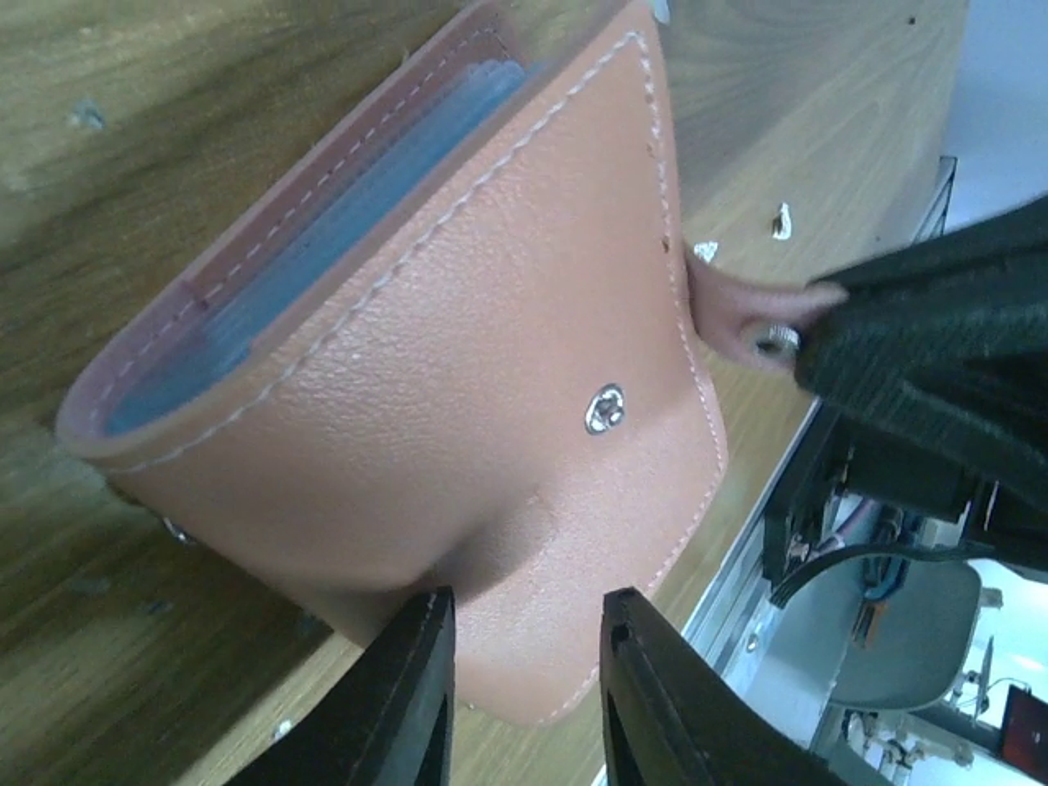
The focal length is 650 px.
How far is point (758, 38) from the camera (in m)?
0.167
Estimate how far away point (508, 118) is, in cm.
6.7
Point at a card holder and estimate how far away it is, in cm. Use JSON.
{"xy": [428, 375], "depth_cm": 7.3}
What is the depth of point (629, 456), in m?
0.115
